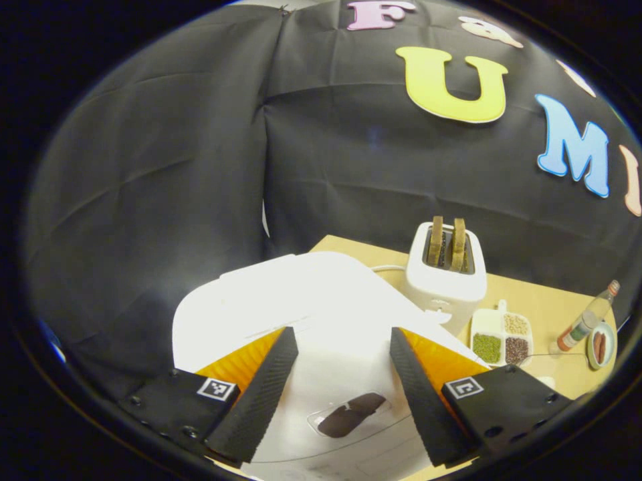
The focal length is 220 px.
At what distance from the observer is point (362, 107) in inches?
21.14

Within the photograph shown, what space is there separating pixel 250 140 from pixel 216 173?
191 mm

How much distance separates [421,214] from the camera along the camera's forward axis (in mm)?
612

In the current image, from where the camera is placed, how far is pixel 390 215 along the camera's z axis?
0.664 m

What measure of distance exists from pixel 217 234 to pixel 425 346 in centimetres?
75.3

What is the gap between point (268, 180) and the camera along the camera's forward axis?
0.832 meters

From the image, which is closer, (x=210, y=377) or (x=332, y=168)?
(x=210, y=377)

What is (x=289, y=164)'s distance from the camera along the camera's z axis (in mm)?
750

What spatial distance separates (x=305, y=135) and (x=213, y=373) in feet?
2.523

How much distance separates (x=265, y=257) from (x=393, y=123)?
0.769m

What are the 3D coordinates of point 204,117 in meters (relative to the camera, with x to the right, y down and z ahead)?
(-0.396, -0.461, 0.517)

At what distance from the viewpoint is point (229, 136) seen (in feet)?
2.027

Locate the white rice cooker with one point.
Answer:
[312,314]

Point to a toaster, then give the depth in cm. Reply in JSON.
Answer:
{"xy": [446, 266], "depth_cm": 33.0}

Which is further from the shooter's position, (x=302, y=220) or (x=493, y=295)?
(x=302, y=220)

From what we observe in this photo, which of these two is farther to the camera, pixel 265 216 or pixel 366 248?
pixel 265 216

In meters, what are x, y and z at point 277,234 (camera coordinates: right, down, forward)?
(-0.194, -0.029, 0.944)

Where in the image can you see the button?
(351, 415)

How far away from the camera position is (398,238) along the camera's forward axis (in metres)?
0.688

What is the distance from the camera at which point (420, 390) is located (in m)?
0.065
